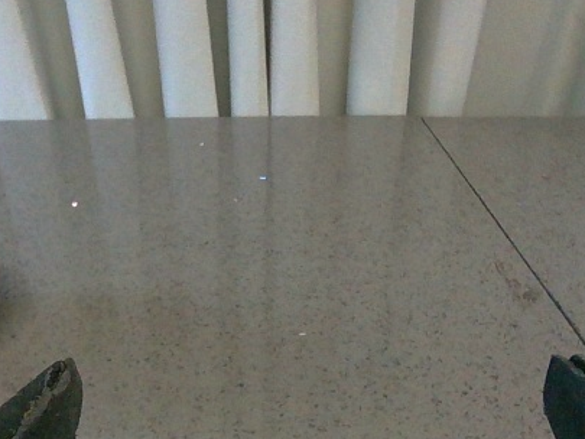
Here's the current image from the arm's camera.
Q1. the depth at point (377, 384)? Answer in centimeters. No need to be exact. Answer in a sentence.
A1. From the lens, point (377, 384) is about 32 cm away.

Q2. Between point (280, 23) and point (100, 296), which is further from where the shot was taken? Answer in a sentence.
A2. Given point (100, 296) and point (280, 23), the farther one from the lens is point (280, 23).

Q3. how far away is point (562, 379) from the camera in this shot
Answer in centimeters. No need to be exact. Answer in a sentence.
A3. The distance from the camera to point (562, 379) is 9 cm.

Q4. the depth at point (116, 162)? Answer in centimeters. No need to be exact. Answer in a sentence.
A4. Along the camera's viewing axis, point (116, 162) is 59 cm out.

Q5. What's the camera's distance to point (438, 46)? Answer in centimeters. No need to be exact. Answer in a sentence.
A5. The camera is separated from point (438, 46) by 72 cm.

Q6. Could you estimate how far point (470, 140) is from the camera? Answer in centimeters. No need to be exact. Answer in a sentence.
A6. The estimated depth of point (470, 140) from the camera is 66 cm.

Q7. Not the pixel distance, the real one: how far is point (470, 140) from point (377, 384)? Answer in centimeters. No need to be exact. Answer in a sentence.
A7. In the real scene, point (470, 140) and point (377, 384) are separated by 41 cm, point to point.

